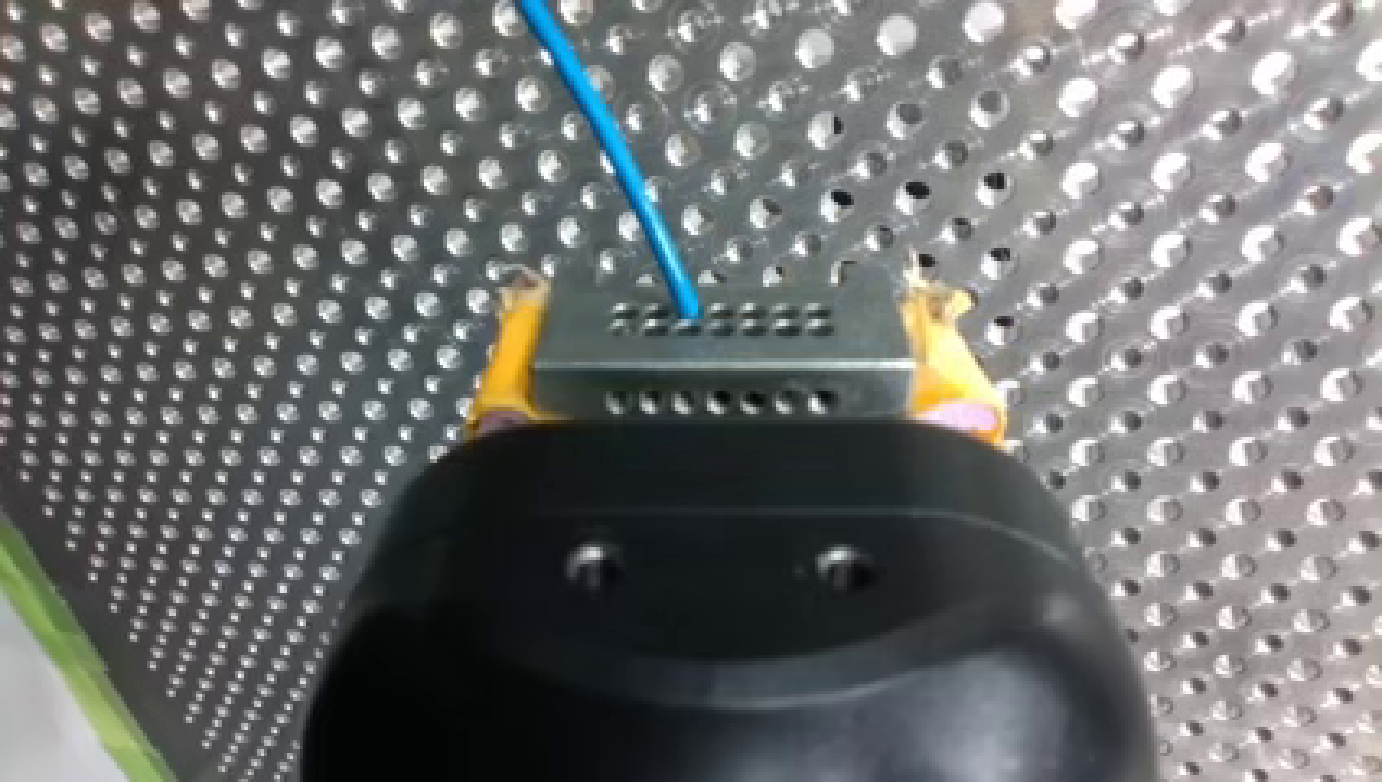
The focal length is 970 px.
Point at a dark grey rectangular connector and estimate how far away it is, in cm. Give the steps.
Location: (793, 350)
Edge pixels: (539, 343), (907, 343)
Size in the image = 907 − 539 = 368 px
Physical size ≈ 4.6 cm
Distance from the camera = focal length × physical size / size in the image = 970 × 4.6 / 368 = 12.1 cm
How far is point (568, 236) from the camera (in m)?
0.29
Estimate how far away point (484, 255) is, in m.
0.31
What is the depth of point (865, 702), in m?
0.07
